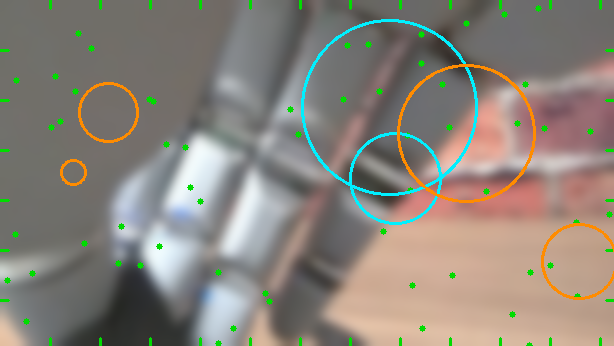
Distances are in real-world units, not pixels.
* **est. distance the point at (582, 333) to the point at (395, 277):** 13 cm.
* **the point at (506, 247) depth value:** 47 cm.
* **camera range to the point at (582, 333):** 37 cm.
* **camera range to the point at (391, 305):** 42 cm.
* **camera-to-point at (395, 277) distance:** 45 cm.
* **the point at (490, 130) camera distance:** 51 cm.
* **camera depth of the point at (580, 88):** 49 cm.
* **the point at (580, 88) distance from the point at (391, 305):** 25 cm.
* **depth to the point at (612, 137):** 49 cm.
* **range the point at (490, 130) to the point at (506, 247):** 10 cm.
